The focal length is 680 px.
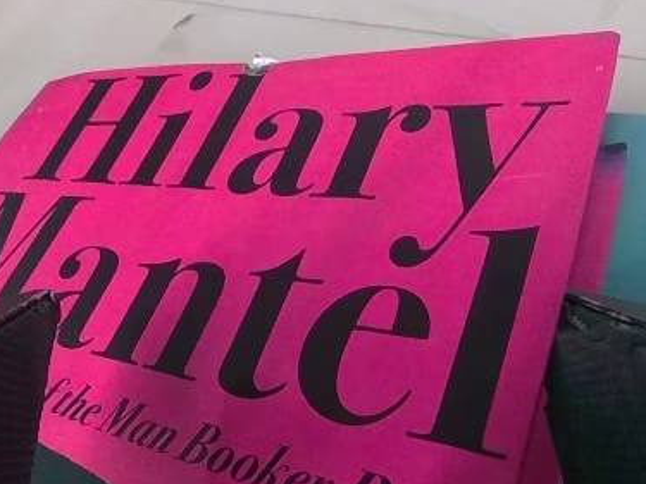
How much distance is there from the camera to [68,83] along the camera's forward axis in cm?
19.5

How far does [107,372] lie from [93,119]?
0.08 meters

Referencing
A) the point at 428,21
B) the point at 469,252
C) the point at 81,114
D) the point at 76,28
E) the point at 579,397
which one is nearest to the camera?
the point at 579,397

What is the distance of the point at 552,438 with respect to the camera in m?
0.09

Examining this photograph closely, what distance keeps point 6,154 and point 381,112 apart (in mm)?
113

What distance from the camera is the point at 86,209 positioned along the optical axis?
0.15 m

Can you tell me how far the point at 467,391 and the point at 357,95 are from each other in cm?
6.9

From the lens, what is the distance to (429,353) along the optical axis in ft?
0.33

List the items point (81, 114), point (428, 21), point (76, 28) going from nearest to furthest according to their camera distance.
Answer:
point (81, 114) < point (428, 21) < point (76, 28)

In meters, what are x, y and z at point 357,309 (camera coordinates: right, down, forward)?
(0.005, 0.011, 0.111)

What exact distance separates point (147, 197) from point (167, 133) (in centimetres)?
2.0

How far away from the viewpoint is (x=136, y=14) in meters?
0.32

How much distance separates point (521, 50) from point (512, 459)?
0.08m

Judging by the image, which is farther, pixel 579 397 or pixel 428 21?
pixel 428 21

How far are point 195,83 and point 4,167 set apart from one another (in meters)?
0.06

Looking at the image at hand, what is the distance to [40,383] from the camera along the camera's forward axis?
8.9 centimetres

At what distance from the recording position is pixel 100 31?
1.048ft

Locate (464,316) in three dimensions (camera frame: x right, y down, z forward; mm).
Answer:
(20, 11, 104)

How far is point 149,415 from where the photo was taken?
0.11 metres

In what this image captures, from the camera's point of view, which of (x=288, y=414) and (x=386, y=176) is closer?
(x=288, y=414)

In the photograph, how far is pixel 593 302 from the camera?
89 mm

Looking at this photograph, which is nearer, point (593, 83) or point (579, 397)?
point (579, 397)

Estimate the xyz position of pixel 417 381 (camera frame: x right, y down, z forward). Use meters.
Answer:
(0.013, 0.020, 0.100)
